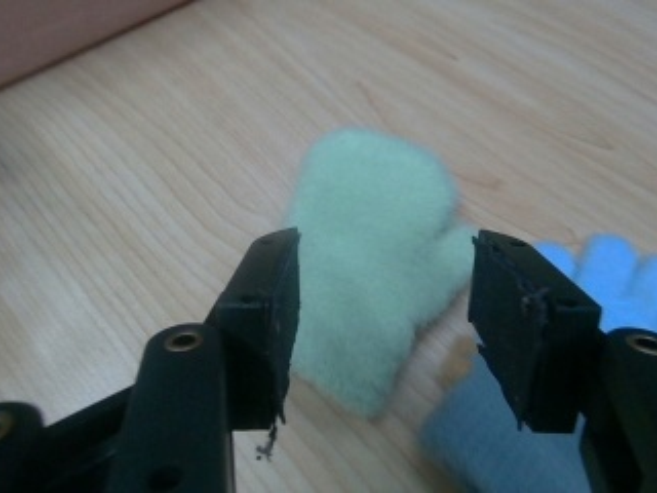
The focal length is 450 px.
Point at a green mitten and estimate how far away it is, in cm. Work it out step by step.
Location: (370, 268)
Endpoints: (287, 211), (437, 315)
Apparent size = √((437 - 287)² + (315 - 211)²) = 183 px
Physical size ≈ 7.3 cm
Distance from the camera = focal length · physical size / apparent size = 450 · 7.3 / 183 = 18.0 cm
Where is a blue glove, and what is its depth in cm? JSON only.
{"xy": [651, 296], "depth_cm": 17.4}
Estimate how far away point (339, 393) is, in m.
0.148
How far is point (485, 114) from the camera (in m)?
0.238
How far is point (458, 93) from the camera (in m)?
0.246
